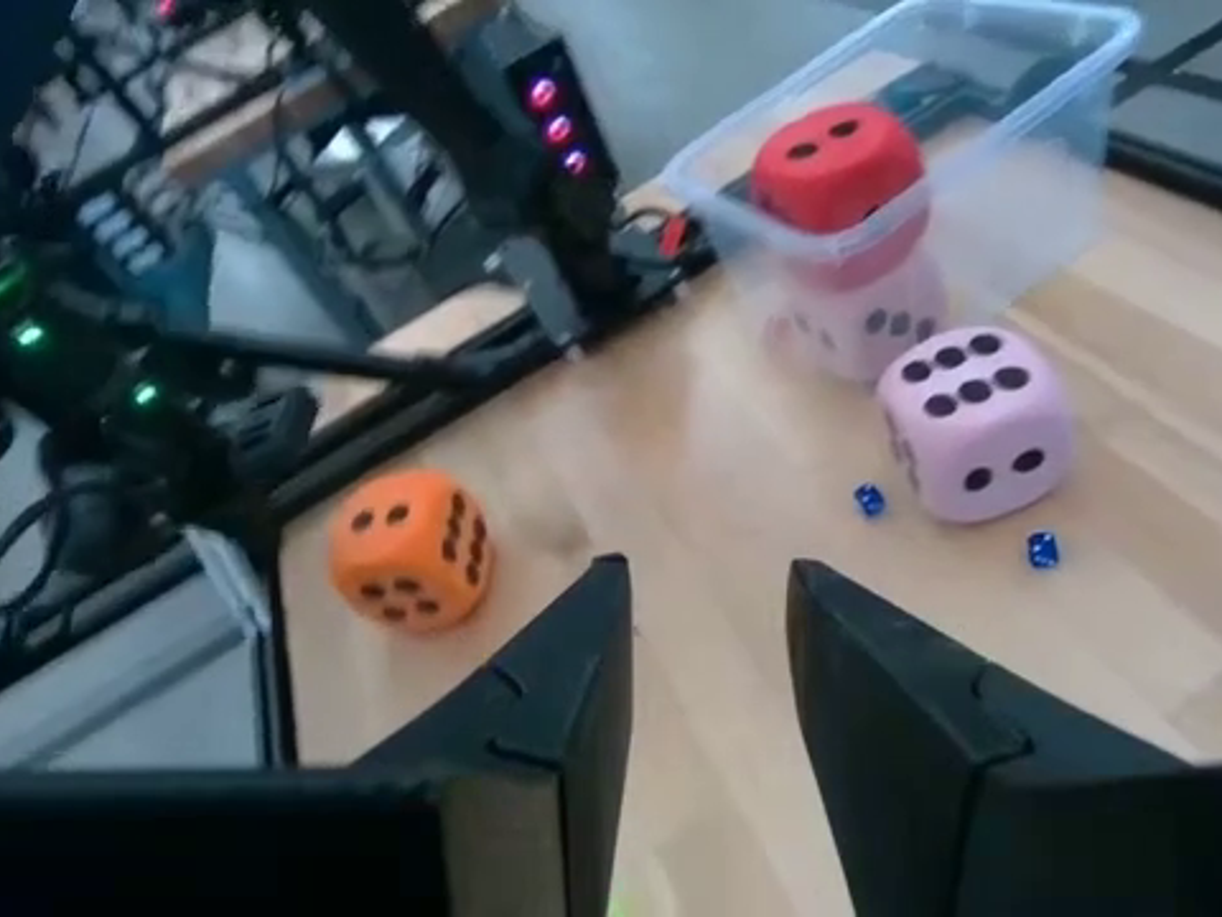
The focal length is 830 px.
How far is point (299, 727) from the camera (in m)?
0.553
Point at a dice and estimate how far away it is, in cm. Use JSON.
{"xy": [408, 543], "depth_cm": 51.2}
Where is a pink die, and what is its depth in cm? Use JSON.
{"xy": [968, 393], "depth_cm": 42.8}
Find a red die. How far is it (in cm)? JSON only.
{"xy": [838, 161], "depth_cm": 45.7}
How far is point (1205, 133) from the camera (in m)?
1.859
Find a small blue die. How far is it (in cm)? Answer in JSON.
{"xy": [1042, 543], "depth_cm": 43.2}
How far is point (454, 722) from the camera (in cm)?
6.4
